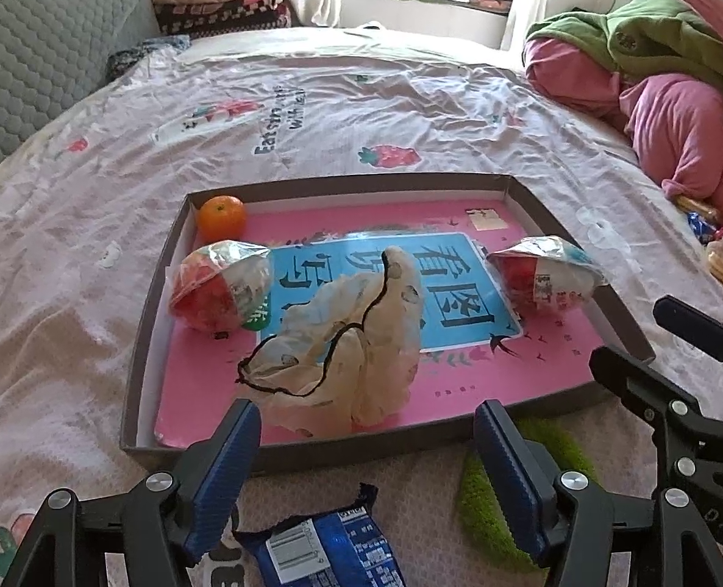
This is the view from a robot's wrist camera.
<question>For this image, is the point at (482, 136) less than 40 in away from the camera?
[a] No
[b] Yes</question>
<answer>[b] Yes</answer>
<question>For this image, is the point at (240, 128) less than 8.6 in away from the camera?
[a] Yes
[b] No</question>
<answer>[b] No</answer>
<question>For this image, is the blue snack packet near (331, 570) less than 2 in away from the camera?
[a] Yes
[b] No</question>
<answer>[b] No</answer>
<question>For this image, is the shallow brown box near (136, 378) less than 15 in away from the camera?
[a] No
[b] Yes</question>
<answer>[b] Yes</answer>
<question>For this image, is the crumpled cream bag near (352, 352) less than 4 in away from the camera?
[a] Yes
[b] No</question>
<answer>[b] No</answer>
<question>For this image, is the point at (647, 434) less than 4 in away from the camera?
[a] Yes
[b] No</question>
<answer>[b] No</answer>
